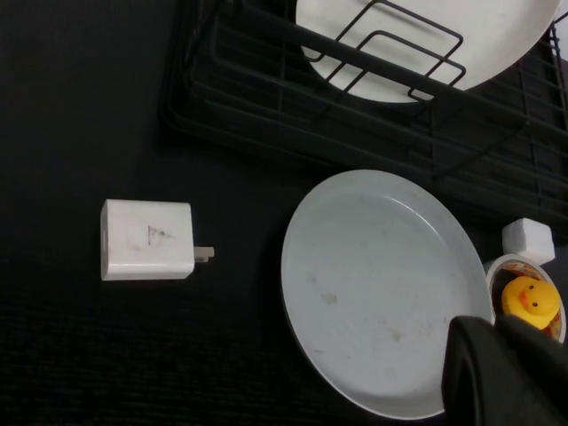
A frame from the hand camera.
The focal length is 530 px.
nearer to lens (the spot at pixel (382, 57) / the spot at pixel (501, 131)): The spot at pixel (382, 57)
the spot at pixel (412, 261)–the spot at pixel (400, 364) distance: 9.2 cm
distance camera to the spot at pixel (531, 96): 60.0 cm
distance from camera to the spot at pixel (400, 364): 42.2 cm
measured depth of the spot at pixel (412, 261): 46.6 cm
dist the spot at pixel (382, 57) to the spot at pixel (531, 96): 24.9 cm
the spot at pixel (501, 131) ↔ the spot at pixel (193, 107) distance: 35.0 cm
